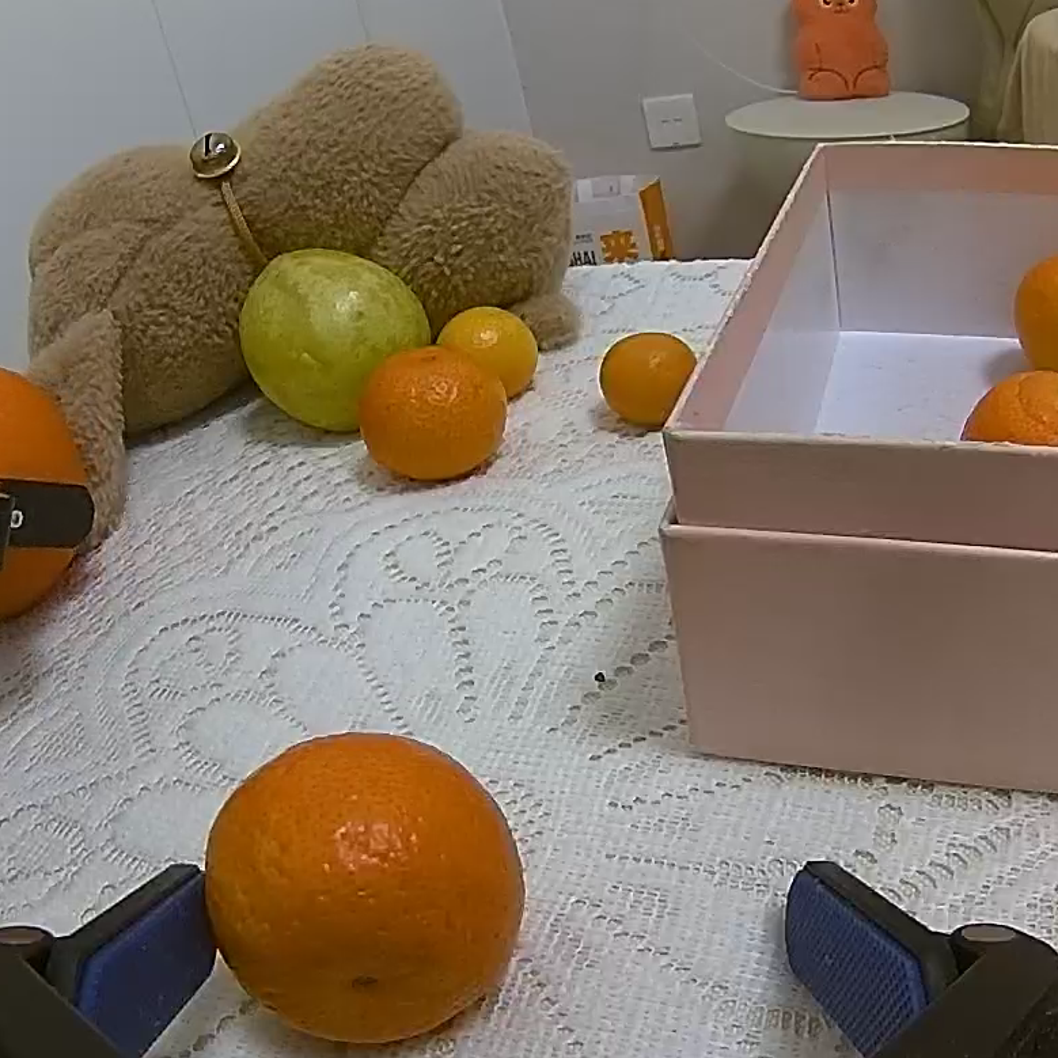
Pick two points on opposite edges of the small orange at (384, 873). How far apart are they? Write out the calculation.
Actual size ~ 4.0 cm
Endpoints: (231, 966), (498, 806)
Apparent size = sqrt((498 - 231)**2 + (966 - 806)**2) = 311 px
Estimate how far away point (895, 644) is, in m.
0.152
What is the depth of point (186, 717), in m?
0.232
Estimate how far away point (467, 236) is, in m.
0.327
